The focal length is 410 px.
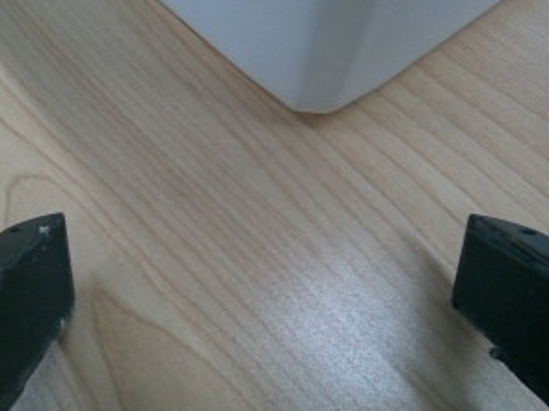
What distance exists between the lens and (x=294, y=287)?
101 mm

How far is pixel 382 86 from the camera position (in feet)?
0.435

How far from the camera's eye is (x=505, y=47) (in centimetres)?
14.5

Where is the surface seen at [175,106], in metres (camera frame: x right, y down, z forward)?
(-0.030, -0.030, 0.122)

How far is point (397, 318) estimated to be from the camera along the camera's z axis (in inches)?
3.93

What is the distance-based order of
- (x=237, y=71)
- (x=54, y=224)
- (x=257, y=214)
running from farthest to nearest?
(x=237, y=71), (x=257, y=214), (x=54, y=224)

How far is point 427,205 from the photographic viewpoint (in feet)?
0.376

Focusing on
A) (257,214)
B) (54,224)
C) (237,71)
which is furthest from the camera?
(237,71)

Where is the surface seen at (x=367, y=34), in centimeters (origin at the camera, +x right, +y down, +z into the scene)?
(2.1, -3.9, 9.4)

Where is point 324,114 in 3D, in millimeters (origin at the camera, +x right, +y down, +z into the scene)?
(15, -28, 126)

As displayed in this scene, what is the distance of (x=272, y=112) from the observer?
12.4 cm

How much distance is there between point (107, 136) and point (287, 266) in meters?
0.065

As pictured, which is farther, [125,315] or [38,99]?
[38,99]

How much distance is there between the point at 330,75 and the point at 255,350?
69 mm

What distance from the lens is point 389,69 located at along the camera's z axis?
0.119 m

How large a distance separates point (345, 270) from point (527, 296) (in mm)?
40

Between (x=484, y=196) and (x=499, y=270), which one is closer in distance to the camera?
(x=499, y=270)

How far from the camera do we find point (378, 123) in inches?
4.95

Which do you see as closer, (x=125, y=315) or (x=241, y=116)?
(x=125, y=315)

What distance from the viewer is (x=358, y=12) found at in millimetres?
87

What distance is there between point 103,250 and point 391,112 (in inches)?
3.67

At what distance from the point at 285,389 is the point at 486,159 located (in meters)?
0.086
